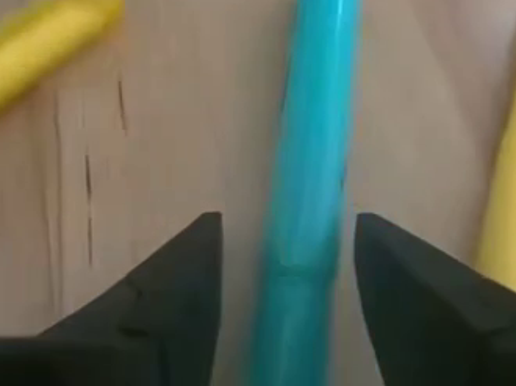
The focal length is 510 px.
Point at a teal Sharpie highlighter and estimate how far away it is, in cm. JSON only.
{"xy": [290, 346], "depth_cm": 9.7}
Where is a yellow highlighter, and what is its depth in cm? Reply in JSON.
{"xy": [36, 41], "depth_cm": 12.9}
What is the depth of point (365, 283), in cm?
9.8
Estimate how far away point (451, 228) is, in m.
0.126
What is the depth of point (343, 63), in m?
0.129
